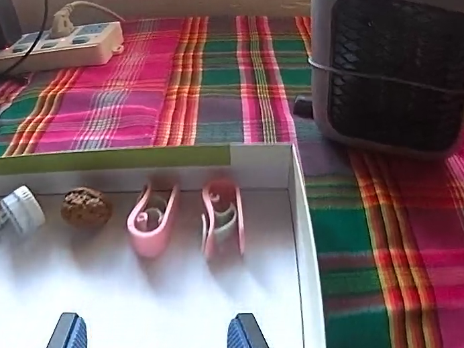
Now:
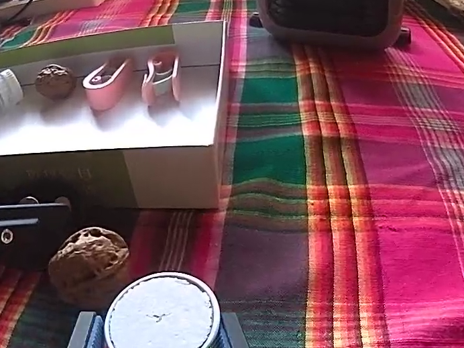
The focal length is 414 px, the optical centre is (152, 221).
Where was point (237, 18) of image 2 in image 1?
[277, 100]
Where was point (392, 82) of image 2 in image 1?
[457, 210]
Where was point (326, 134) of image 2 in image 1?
[408, 306]
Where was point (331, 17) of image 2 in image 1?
[399, 129]
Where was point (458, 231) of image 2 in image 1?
out of view
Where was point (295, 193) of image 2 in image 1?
out of view
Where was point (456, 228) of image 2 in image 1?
out of view
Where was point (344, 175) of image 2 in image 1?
out of view
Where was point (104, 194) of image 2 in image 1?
out of view
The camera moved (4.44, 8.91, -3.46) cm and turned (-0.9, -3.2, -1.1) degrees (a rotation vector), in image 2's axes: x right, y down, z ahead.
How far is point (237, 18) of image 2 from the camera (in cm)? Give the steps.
Match in image 1: (277, 100)
Lens distortion: too large to triangulate
Depth ~ 35.7 cm
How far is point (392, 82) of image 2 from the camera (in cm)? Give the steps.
Match in image 1: (457, 210)
Lens distortion: too large to triangulate
Depth ~ 23.7 cm
